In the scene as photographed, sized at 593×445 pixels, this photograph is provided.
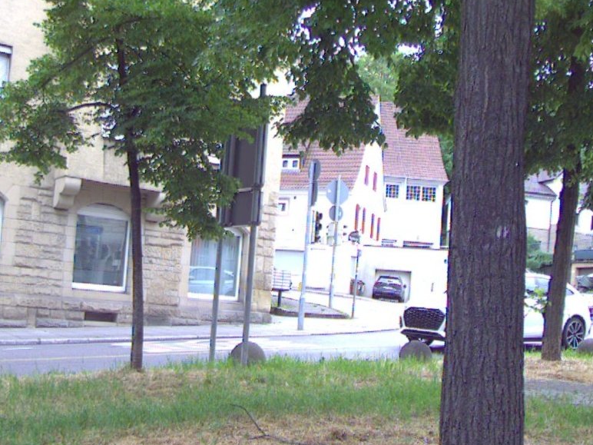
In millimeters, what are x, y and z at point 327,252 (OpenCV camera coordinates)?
(1782, 1816, 47488)

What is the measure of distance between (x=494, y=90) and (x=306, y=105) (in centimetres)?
210

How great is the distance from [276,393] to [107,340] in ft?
30.7

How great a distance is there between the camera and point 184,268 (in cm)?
2032

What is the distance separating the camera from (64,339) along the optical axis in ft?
49.2

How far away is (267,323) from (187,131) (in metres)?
12.7

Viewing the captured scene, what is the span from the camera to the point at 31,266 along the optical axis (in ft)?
57.4

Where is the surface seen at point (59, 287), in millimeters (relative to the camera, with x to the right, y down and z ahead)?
(-5832, 1512, 17925)

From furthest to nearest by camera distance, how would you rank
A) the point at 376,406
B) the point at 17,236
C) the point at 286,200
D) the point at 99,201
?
the point at 286,200, the point at 99,201, the point at 17,236, the point at 376,406

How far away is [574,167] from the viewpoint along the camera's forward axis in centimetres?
1237

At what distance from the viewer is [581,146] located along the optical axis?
12.3 meters

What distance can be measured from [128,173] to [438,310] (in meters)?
5.30

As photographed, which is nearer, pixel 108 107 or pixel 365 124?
pixel 365 124

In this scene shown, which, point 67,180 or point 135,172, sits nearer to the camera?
point 135,172

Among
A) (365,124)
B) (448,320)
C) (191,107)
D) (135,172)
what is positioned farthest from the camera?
(135,172)

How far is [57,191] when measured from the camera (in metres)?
17.7

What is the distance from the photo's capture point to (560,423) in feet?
20.8

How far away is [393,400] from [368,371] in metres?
2.47

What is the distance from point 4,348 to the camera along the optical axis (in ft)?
41.5

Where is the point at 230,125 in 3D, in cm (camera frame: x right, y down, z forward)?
(-79, -109, 901)

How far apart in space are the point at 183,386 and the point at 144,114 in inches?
101

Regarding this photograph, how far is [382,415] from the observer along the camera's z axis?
6219mm

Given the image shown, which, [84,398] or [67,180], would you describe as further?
[67,180]
